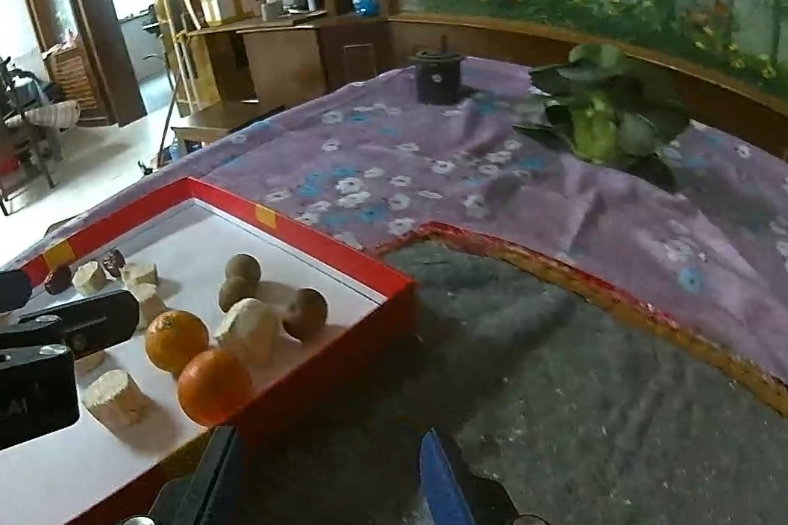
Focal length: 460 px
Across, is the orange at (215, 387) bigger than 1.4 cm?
Yep
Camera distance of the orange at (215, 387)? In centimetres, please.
19.0 cm or so.
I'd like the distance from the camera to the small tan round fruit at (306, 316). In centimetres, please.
Estimated at 23.2 cm.
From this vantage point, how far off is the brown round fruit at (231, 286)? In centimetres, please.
I'd estimate 26.6 cm.
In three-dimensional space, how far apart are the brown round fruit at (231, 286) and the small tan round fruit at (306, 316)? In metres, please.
My estimate is 0.060 m.
